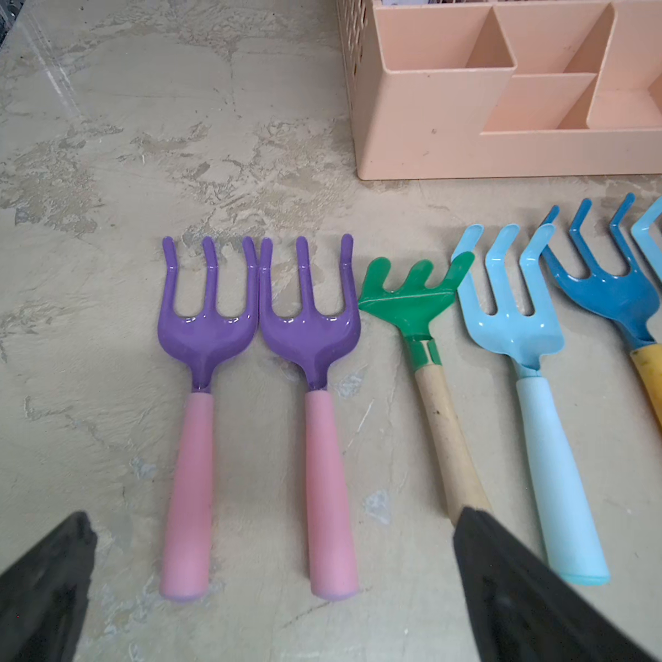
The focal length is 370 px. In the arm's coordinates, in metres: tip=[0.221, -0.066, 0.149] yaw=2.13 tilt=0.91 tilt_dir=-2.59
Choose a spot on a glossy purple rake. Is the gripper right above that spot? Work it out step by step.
Glossy purple rake: at (310, 338)
Where the gripper would land: (283, 519)
Offset right in the image ≈ 0.019 m
Offset up in the image ≈ 0.105 m
Image right, in the arm's axes = (cos(yaw), sin(yaw)) = (cos(2.13), sin(2.13)) = (-0.531, 0.848)
Image up, in the arm's axes = (-sin(yaw), cos(yaw)) = (-0.848, -0.531)
Move = offset right · image right + offset up · image up = 0.019 · (-0.531, 0.848) + 0.105 · (-0.848, -0.531) = (-0.099, -0.040) m
New position = tip + move = (0.221, -0.066) + (-0.099, -0.040) = (0.122, -0.106) m
Length of the move = √((-0.099)² + (-0.040)²) = 0.107 m
Lined up (within 0.02 m)? 0.107 ≥ 0.02, so no
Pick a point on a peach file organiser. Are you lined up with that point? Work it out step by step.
Peach file organiser: at (490, 88)
Where the gripper would land: (283, 519)
Offset right in the image ≈ 0.138 m
Offset up in the image ≈ 0.236 m
Image right, in the arm's axes = (cos(yaw), sin(yaw)) = (cos(2.13), sin(2.13)) = (-0.531, 0.848)
Image up, in the arm's axes = (-sin(yaw), cos(yaw)) = (-0.848, -0.531)
Move = offset right · image right + offset up · image up = 0.138 · (-0.531, 0.848) + 0.236 · (-0.848, -0.531) = (-0.273, -0.008) m
New position = tip + move = (0.221, -0.066) + (-0.273, -0.008) = (-0.052, -0.074) m
Length of the move = √((-0.273)² + (-0.008)²) = 0.273 m
Lined up (within 0.02 m)? 0.273 ≥ 0.02, so no
